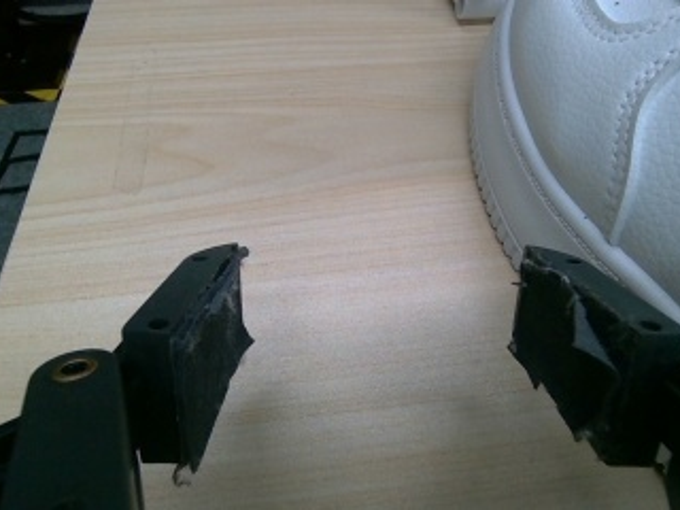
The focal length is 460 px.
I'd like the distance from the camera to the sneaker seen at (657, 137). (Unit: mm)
About 98 mm from the camera.

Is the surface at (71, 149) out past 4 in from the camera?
yes

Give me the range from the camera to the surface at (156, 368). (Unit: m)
0.066 m.

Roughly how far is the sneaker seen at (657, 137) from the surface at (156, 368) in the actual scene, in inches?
The distance is about 4.3 in.

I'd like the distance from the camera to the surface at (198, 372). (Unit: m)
Roughly 0.073 m from the viewpoint.

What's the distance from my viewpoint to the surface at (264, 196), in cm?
It's 15.1 cm away.

